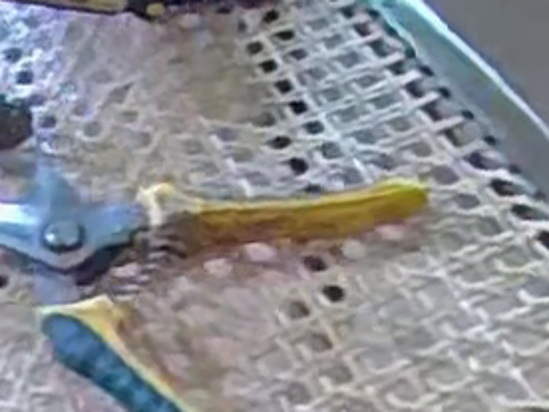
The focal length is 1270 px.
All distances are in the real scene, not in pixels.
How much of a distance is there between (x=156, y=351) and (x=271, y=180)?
0.296 feet

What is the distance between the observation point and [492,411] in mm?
430

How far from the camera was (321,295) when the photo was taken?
46.6 centimetres

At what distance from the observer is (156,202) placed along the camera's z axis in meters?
0.477

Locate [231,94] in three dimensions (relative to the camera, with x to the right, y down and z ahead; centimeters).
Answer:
(-1.8, -4.7, 53.5)

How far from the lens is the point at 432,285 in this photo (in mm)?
468

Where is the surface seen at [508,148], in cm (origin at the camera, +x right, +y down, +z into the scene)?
(9.2, -2.3, 49.6)

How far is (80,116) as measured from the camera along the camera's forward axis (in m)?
0.536

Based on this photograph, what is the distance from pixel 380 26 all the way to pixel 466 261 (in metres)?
0.128

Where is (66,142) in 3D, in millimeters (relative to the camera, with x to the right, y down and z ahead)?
(-87, -27, 530)

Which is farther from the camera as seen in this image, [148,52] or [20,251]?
[148,52]

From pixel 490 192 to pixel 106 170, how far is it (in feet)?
0.508

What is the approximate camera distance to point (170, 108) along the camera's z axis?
0.537 metres

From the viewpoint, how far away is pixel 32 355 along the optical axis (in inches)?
17.95

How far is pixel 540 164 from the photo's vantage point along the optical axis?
0.487m

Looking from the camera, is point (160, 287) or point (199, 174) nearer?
point (160, 287)

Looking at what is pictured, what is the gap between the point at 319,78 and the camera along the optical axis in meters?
0.536

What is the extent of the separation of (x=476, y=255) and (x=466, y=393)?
0.195 ft

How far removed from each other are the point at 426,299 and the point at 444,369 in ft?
0.096

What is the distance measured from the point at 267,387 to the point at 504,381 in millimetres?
81
